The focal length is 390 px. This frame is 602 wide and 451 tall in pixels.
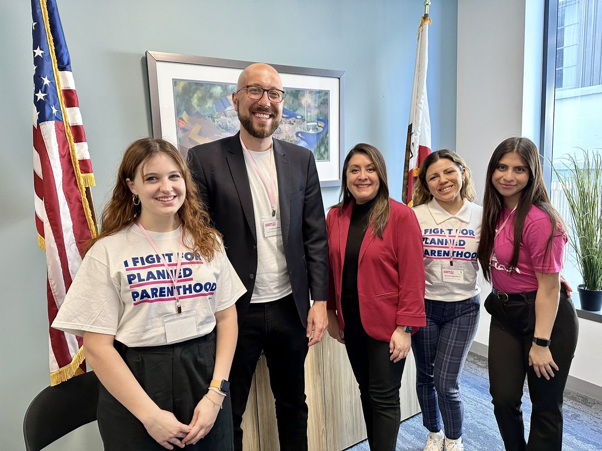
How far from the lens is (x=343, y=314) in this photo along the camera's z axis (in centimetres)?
169

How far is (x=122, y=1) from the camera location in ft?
6.55

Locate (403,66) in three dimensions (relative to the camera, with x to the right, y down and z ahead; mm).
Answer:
(816, -1263, 3080)

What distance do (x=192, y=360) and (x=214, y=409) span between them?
0.17 m

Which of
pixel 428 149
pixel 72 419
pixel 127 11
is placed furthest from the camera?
pixel 428 149

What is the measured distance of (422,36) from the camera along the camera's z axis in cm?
288

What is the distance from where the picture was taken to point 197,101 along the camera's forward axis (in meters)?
2.25

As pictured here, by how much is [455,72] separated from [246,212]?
281 centimetres

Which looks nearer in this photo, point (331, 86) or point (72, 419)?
point (72, 419)

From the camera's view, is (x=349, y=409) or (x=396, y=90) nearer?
(x=349, y=409)

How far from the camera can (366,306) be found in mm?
1604

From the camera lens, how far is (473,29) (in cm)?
327

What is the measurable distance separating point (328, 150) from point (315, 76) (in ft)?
1.66

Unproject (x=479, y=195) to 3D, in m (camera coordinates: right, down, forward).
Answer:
(1.59, -0.27, 3.46)

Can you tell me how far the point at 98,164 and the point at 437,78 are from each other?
273cm

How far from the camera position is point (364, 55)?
2887 millimetres

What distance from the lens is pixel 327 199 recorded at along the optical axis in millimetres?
2879

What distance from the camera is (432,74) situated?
3.27 meters

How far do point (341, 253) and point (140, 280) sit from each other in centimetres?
84

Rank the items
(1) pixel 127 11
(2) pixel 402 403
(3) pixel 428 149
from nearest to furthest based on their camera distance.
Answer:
1. (1) pixel 127 11
2. (2) pixel 402 403
3. (3) pixel 428 149

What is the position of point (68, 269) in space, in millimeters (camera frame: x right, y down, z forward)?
(-1022, 193, 1706)

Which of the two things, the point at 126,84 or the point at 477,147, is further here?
the point at 477,147

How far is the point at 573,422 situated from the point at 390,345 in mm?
1696
